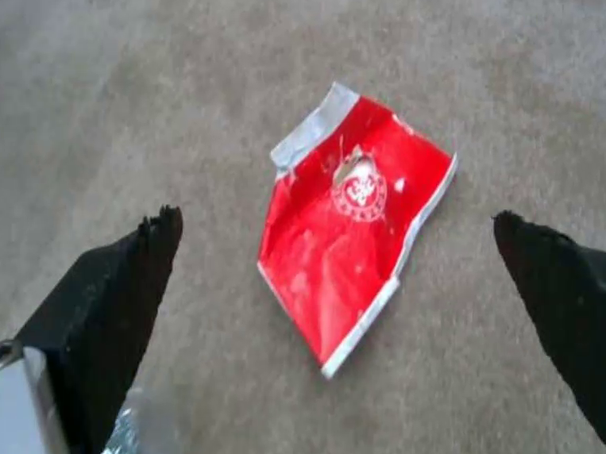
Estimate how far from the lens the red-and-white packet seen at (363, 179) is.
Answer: ~0.265 meters.
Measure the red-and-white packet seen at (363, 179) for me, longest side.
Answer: ~0.145 meters.
